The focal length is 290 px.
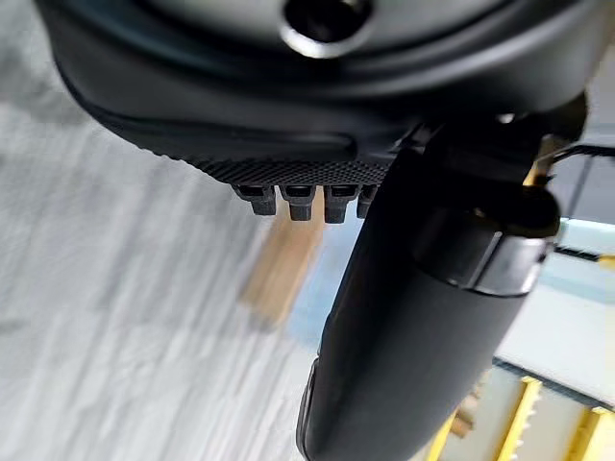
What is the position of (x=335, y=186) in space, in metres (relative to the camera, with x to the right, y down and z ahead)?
(0.006, -0.024, 0.124)

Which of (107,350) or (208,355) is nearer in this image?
(107,350)

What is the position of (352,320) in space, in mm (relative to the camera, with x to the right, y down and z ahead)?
(10, 25, 94)

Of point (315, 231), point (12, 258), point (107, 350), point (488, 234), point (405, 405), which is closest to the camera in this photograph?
point (488, 234)

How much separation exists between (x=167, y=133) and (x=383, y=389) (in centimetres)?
9.1

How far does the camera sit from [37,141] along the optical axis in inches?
19.06

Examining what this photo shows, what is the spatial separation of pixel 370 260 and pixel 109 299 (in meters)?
0.752

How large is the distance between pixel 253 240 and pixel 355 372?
90.2 cm

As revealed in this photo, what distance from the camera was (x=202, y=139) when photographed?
70mm

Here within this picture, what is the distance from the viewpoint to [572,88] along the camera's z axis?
52 mm

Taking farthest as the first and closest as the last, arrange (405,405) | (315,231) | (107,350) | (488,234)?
1. (315,231)
2. (107,350)
3. (405,405)
4. (488,234)

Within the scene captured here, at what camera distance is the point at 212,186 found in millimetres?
775

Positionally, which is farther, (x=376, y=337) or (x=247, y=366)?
(x=247, y=366)

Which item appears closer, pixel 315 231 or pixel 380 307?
pixel 380 307

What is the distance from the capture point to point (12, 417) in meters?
0.556

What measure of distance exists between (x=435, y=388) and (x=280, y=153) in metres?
0.079

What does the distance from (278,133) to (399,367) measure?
0.073 meters

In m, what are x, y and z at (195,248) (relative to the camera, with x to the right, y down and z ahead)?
(-0.340, 0.016, 0.786)

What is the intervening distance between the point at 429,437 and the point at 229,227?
2.732ft

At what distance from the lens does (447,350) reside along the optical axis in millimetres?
79

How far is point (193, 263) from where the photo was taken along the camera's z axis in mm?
798

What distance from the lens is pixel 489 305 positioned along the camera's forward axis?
0.070m

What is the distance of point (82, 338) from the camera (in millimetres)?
628
